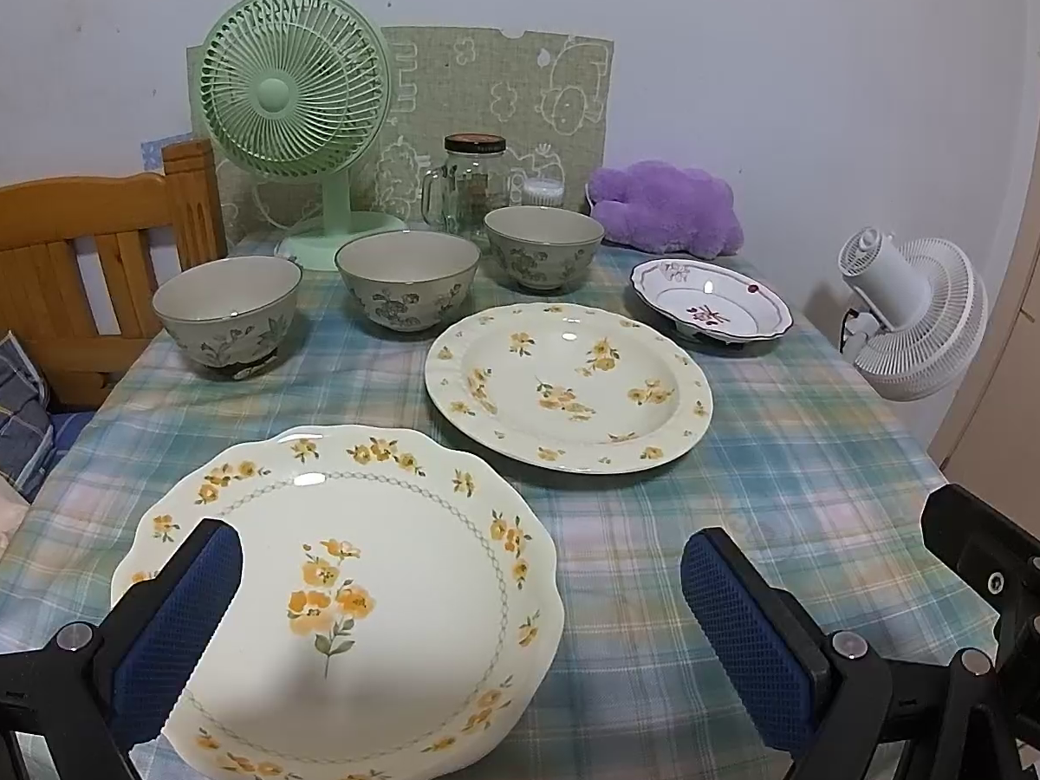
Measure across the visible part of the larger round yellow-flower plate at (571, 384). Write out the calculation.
Actual size: about 20.2 cm
Edge pixels: (424, 364), (712, 412)
Apparent size = sqrt((712 - 424)^2 + (412 - 364)^2) = 292 px
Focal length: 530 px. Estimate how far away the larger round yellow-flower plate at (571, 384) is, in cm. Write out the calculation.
Depth = focal length * actual size / apparent size = 530 * 20.2 / 292 = 36.7 cm
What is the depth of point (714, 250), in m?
0.654
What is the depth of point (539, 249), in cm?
48.4
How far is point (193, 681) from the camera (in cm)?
18.8
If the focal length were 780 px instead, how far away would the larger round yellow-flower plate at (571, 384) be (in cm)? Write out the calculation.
Depth = focal length * actual size / apparent size = 780 * 20.2 / 292 = 54.0 cm
